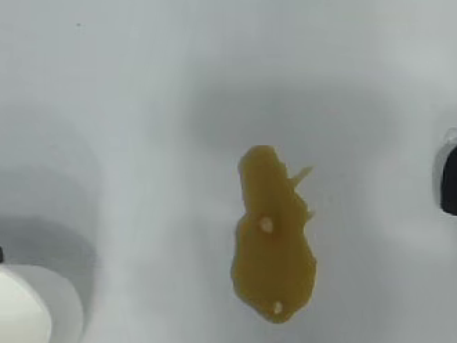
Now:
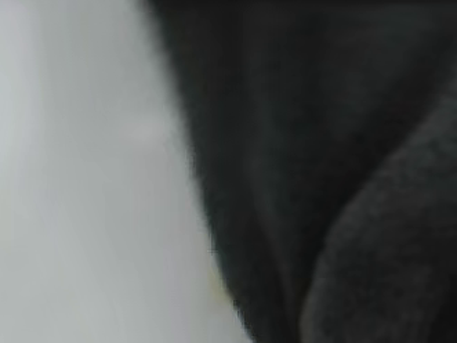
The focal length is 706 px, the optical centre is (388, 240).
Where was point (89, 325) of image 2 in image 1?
[168, 298]
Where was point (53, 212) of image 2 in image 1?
[154, 250]
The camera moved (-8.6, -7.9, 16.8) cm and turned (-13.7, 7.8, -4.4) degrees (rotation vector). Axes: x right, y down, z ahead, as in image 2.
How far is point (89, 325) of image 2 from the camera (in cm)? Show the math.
Same point in image 1: (168, 298)
Lens distortion: small
Without the rotation = (168, 298) rotated by (13.7, -7.8, 4.4) degrees = (56, 104)
Parallax in y = 104 - 325 = -221 px
Pixels from centre = 104 - 240 = -136 px
Depth = (focal length × move down - pixels from centre × move ahead) / parallax = (706 × (-7.9) - (-136) × 16.8) / (-221) = (-5577.4 - (-2284.8)) / (-221) = -3292.6 / (-221) = 14.9 cm
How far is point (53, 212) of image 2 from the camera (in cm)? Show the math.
Same point in image 1: (154, 250)
Lens distortion: small
Without the rotation = (154, 250) rotated by (13.7, -7.8, 4.4) degrees = (39, 50)
Parallax in y = 50 - 212 = -162 px
Pixels from centre = 50 - 240 = -190 px
Depth = (focal length × move down - pixels from centre × move ahead) / parallax = (706 × (-7.9) - (-190) × 16.8) / (-162) = (-5577.4 - (-3192)) / (-162) = -2385.4 / (-162) = 14.7 cm
